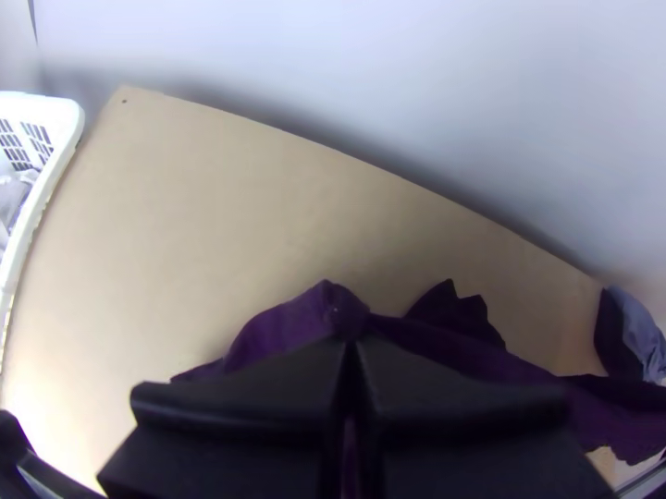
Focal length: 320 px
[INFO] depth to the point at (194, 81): 443 mm.
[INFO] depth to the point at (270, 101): 467 mm.
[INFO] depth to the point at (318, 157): 382 mm.
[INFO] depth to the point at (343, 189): 380 mm.
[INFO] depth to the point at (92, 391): 212 mm.
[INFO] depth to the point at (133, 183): 289 mm.
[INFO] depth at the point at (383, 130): 483 mm.
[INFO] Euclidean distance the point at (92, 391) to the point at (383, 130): 519 mm.
